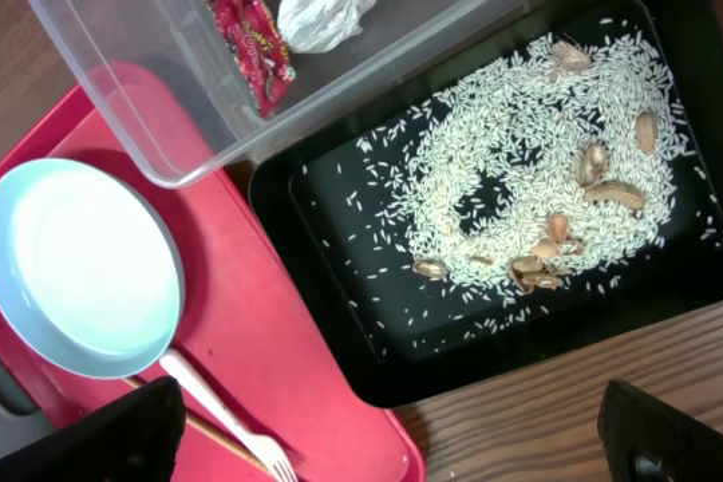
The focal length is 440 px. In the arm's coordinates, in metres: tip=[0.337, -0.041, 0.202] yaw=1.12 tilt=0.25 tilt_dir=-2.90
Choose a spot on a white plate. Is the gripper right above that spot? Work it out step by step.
White plate: pixel (81, 260)
Spot straight below the gripper: (443, 221)
Error right in the image ≈ -0.299 m
Error up in the image ≈ -0.045 m
Image right, in the arm's axes = (cos(yaw), sin(yaw)) = (cos(1.12), sin(1.12)) = (0.436, 0.900)
Image up, in the arm's axes = (-sin(yaw), cos(yaw)) = (-0.900, 0.436)
Move = error right · image right + error up · image up = -0.299 · (0.436, 0.900) + (-0.045) · (-0.900, 0.436) = (-0.090, -0.289) m
Target = tip + move = (0.337, -0.041) + (-0.090, -0.289) = (0.247, -0.330) m
Length of the move = √((-0.090)² + (-0.289)²) = 0.303 m
Lined up (within 0.02 m)? 0.303 ≥ 0.02, so no
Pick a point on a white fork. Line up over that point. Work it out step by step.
White fork: pixel (259, 443)
Spot straight below the gripper: (443, 221)
Error right in the image ≈ -0.149 m
Error up in the image ≈ -0.199 m
Image right, in the arm's axes = (cos(yaw), sin(yaw)) = (cos(1.12), sin(1.12)) = (0.436, 0.900)
Image up, in the arm's axes = (-sin(yaw), cos(yaw)) = (-0.900, 0.436)
Move = error right · image right + error up · image up = -0.149 · (0.436, 0.900) + (-0.199) · (-0.900, 0.436) = (0.114, -0.221) m
Target = tip + move = (0.337, -0.041) + (0.114, -0.221) = (0.451, -0.262) m
Length of the move = √(0.114² + (-0.221)²) = 0.249 m
Lined up before moving (within 0.02 m)? 0.249 ≥ 0.02, so no
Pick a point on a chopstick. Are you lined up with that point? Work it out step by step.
Chopstick: pixel (200, 423)
Spot straight below the gripper: (443, 221)
Error right in the image ≈ -0.204 m
Error up in the image ≈ -0.187 m
Image right, in the arm's axes = (cos(yaw), sin(yaw)) = (cos(1.12), sin(1.12)) = (0.436, 0.900)
Image up, in the arm's axes = (-sin(yaw), cos(yaw)) = (-0.900, 0.436)
Move = error right · image right + error up · image up = -0.204 · (0.436, 0.900) + (-0.187) · (-0.900, 0.436) = (0.079, -0.265) m
Target = tip + move = (0.337, -0.041) + (0.079, -0.265) = (0.416, -0.306) m
Length of the move = √(0.079² + (-0.265)²) = 0.277 m
Lined up (within 0.02 m)? 0.277 ≥ 0.02, so no
